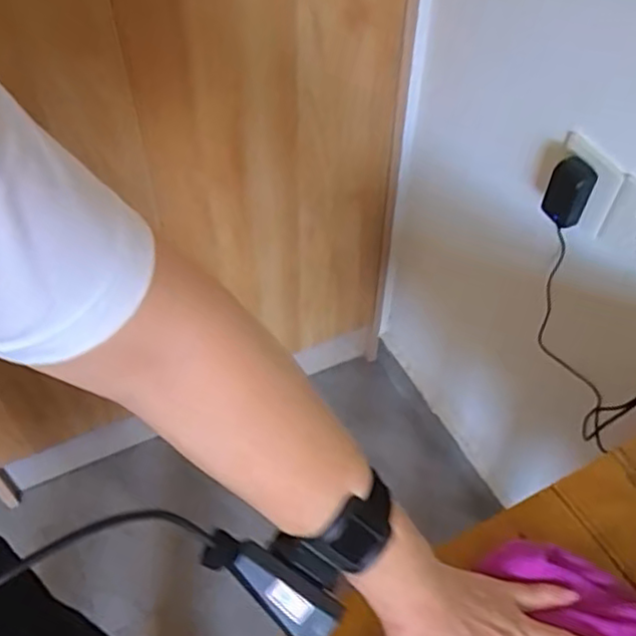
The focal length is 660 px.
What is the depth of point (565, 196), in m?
0.720
